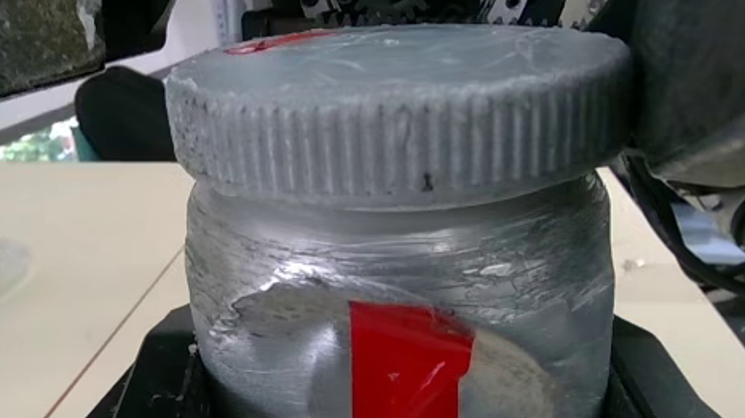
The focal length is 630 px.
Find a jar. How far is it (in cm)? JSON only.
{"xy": [399, 240], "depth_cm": 5.7}
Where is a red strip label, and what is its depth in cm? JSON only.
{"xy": [410, 351], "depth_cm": 5.9}
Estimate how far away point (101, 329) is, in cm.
38.1
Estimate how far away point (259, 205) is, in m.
0.061
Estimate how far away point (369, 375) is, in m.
0.061
